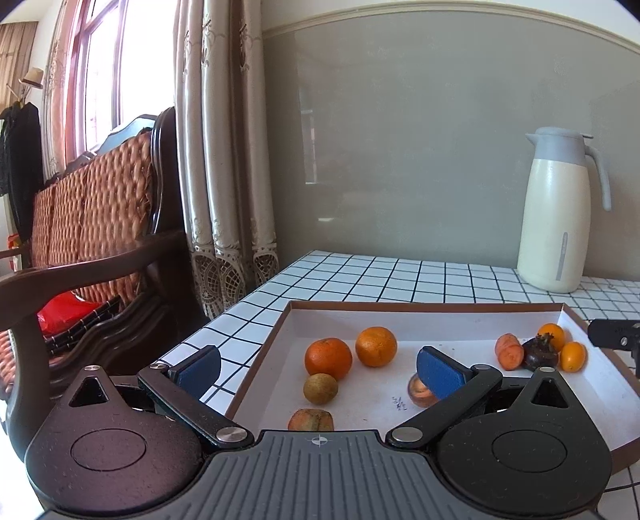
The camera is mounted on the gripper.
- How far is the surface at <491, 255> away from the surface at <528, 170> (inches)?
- Approx. 7.5 inches.
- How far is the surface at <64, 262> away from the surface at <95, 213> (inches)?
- Approx. 15.7 inches.
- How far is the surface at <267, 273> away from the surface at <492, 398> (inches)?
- Approx. 24.1 inches.
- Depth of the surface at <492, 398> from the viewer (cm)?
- Approx. 7.9 centimeters.
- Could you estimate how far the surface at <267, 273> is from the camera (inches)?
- Approx. 26.2 inches.
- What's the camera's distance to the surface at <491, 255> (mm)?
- Approx. 532 millimeters.
